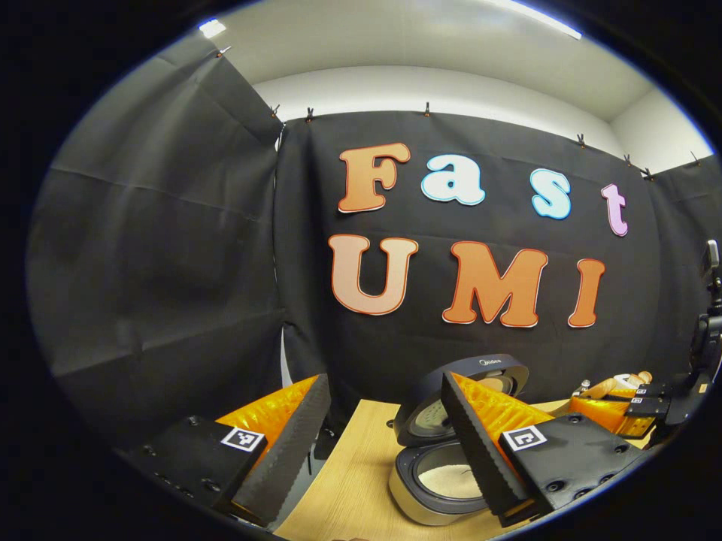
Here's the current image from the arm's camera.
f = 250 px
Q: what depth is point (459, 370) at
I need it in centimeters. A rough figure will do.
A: about 29 centimeters
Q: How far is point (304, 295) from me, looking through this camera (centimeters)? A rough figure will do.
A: about 97 centimeters
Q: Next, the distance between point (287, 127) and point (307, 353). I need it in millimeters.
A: about 1230 millimeters
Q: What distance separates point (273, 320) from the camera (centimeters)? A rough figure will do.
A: about 93 centimeters
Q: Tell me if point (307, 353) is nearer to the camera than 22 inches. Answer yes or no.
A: no
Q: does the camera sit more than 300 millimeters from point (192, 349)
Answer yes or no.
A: yes
